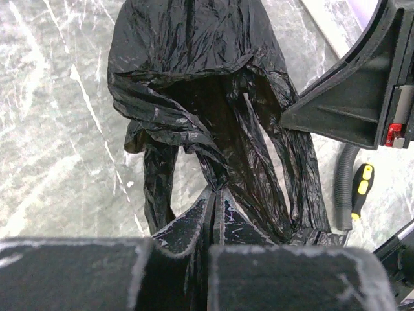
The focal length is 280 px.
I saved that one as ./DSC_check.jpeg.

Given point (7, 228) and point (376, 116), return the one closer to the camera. Point (376, 116)
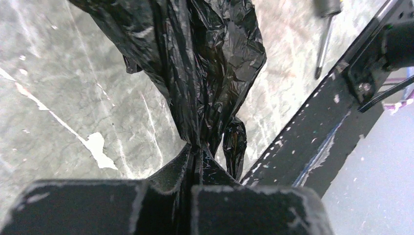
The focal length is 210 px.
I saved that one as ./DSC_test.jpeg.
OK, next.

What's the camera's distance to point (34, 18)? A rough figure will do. Roughly 139 mm
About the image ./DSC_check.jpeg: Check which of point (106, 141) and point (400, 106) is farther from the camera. Point (106, 141)
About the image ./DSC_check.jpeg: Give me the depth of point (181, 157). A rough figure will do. Roughly 393 mm
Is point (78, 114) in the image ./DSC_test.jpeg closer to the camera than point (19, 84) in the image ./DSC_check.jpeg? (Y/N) Y
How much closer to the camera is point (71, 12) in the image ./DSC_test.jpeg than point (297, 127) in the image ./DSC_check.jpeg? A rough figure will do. 77 mm
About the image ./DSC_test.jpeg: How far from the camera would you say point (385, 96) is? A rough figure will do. Roughly 277 mm
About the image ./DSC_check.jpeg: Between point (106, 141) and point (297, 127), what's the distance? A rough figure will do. Roughly 248 mm
